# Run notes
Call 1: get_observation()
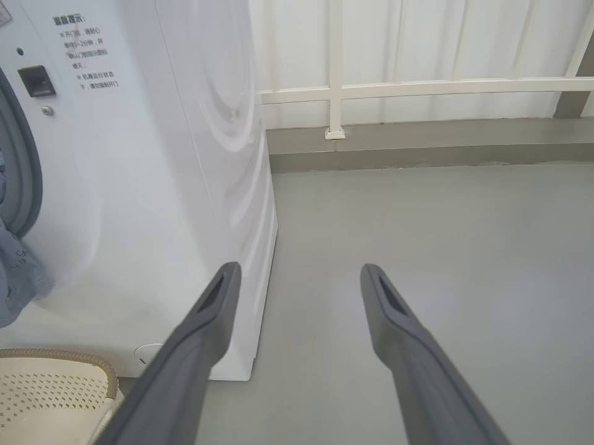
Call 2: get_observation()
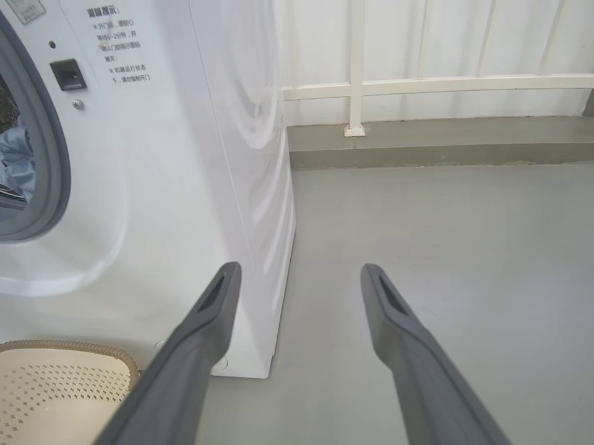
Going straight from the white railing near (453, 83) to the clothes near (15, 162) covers 1020 mm.
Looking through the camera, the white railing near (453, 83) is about 882 mm away.
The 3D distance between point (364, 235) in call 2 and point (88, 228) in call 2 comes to 557 mm.
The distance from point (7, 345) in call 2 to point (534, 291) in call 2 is 879 mm.
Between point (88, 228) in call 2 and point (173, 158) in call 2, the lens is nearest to point (173, 158) in call 2.
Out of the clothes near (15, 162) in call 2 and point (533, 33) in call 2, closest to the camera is the clothes near (15, 162) in call 2.
